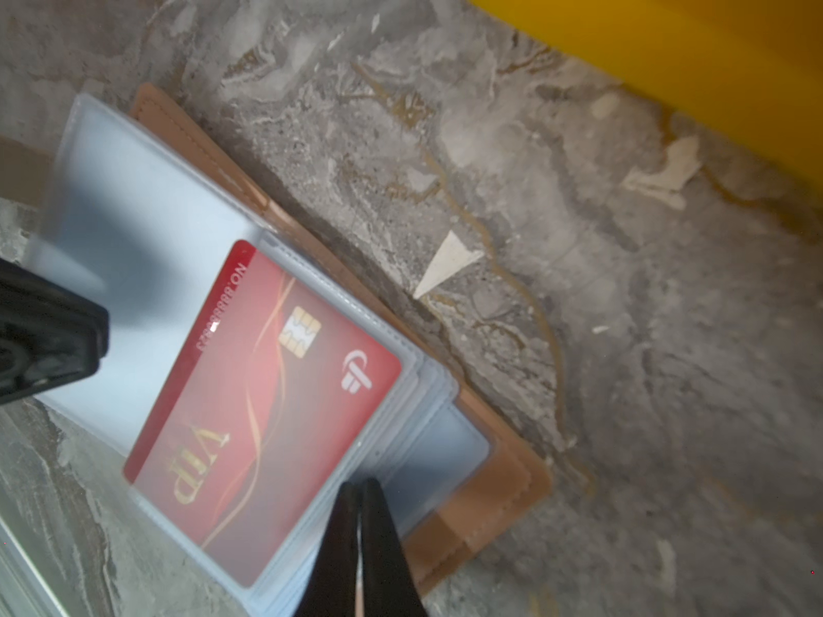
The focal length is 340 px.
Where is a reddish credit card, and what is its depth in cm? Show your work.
Position in the image: (281, 378)
Edge pixels: (174, 364), (330, 474)
Apparent size = √((330 - 174)² + (474 - 364)²) = 191 px
True size ≈ 5.3 cm
Distance = focal length × true size / apparent size = 340 × 5.3 / 191 = 9.4 cm
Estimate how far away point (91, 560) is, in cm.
15.8
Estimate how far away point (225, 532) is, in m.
0.10
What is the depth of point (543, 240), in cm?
8.3
